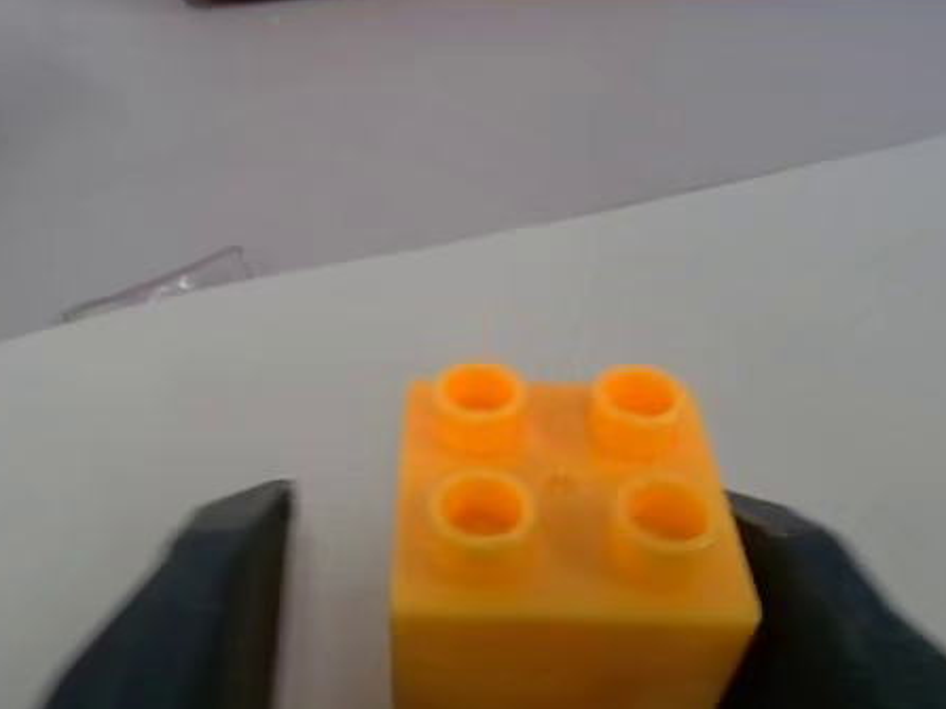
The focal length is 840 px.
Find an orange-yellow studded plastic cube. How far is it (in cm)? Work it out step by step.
Position in the image: (576, 604)
Opposite edges: (392, 586), (752, 586)
Apparent span = 752 − 392 = 360 px
True span ≈ 3.2 cm
Distance from the camera = focal length × true span ÷ apparent span = 840 × 3.2 ÷ 360 = 7.5 cm
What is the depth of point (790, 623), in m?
0.077
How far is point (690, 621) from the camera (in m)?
0.071
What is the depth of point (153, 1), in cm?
32.3
